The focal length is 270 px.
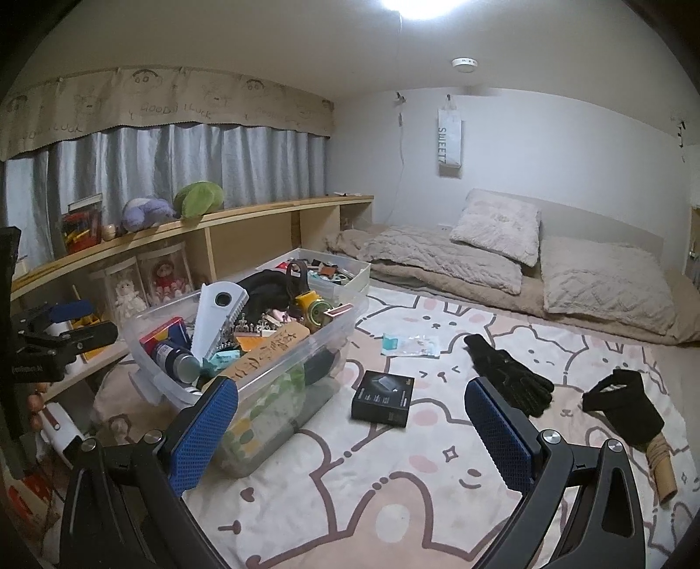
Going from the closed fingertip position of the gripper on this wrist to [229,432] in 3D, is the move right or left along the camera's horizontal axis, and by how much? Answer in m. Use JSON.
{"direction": "left", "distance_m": 0.149}

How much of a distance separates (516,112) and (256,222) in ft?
4.578

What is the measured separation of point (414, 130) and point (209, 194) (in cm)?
112.3

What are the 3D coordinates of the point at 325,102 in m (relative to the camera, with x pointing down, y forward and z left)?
(-1.219, 1.331, 0.165)

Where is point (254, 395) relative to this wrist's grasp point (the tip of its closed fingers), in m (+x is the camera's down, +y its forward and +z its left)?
(0.076, 0.164, 0.118)

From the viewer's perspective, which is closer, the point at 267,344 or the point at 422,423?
the point at 267,344

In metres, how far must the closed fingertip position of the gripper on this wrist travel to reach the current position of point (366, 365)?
0.513

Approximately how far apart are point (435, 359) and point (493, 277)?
1.603 ft

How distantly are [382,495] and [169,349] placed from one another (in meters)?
0.370

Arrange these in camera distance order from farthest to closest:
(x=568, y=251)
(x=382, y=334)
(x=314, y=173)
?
(x=314, y=173), (x=568, y=251), (x=382, y=334)

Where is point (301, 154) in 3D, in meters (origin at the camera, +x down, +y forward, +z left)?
(-0.817, 1.336, 0.284)

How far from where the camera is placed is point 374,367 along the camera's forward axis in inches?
24.40

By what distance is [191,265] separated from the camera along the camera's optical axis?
77.7cm

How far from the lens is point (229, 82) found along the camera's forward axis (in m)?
0.806

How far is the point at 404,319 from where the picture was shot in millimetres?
825

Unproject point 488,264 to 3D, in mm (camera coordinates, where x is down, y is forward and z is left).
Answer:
(-142, 956, -532)

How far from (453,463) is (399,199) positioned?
4.499ft

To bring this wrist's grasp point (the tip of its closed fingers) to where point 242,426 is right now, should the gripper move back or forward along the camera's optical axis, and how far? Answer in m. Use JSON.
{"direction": "forward", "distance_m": 0.160}

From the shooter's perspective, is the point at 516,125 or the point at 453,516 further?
the point at 516,125

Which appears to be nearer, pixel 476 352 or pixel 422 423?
pixel 422 423

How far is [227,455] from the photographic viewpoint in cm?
29.6

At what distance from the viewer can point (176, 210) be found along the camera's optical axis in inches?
25.67

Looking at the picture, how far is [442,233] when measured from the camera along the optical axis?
3.824ft

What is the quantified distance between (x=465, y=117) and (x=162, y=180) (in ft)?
4.633

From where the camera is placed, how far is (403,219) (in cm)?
146.6

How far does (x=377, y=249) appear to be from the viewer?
110.4 cm

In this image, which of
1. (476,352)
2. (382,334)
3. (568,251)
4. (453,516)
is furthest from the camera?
(568,251)
